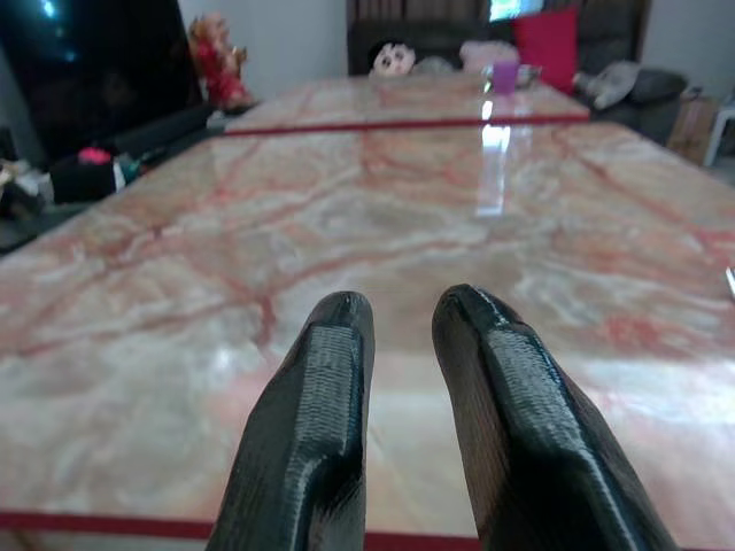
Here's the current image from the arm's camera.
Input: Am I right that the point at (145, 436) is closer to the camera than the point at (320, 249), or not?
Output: Yes
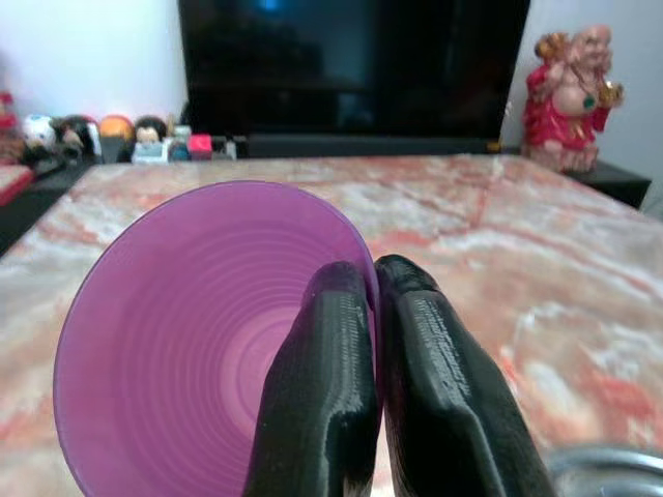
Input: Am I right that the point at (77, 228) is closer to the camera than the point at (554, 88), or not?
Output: Yes
